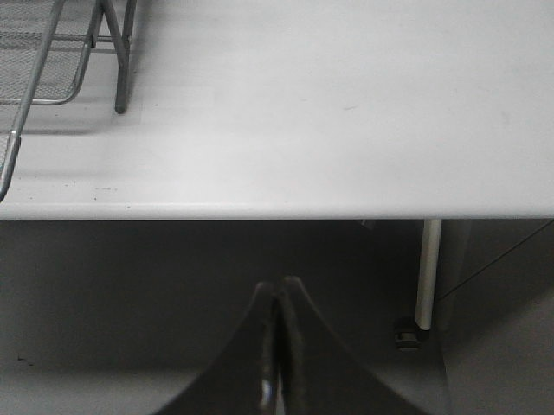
the spot at <80, 358> camera distance	40.3 in
Euclidean the spot at <80, 358>–the spot at <147, 377>	6.7 in
point-to-point distance the spot at <310, 177>–the spot at <190, 254>	30.7 in
the spot at <174, 207> distance from lens	15.8 in
shallower of the spot at <219, 55> and the spot at <147, 377>	the spot at <219, 55>
depth to the spot at <310, 177>	16.6 in
the spot at <190, 254> distance from viewpoint	44.8 in
distance from camera to the spot at <280, 110>	18.0 in
